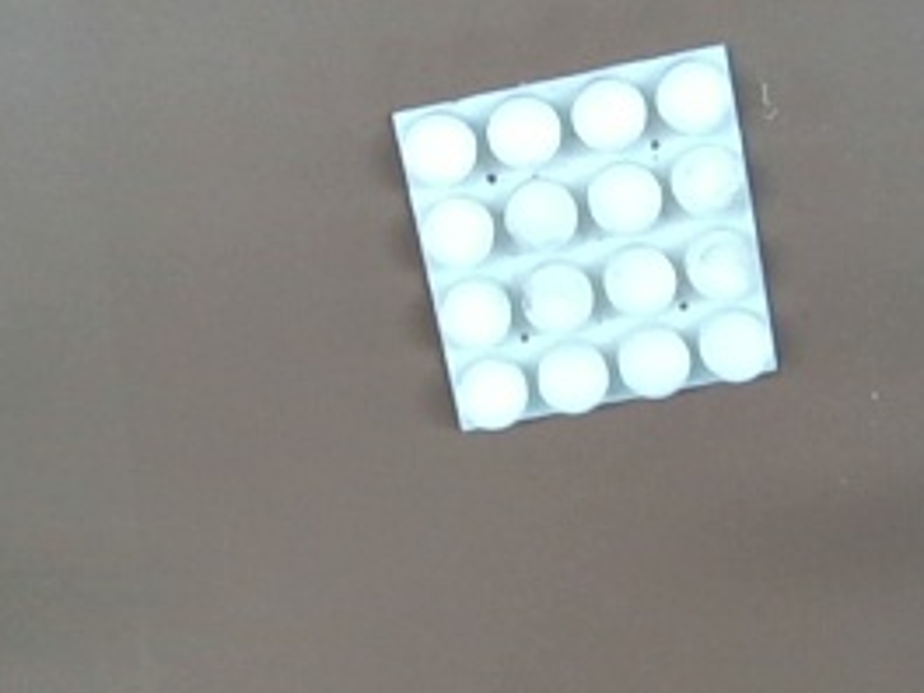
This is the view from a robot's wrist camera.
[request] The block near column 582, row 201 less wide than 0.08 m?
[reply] Nope.
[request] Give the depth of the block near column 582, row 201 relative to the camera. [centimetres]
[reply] About 51.7 cm.
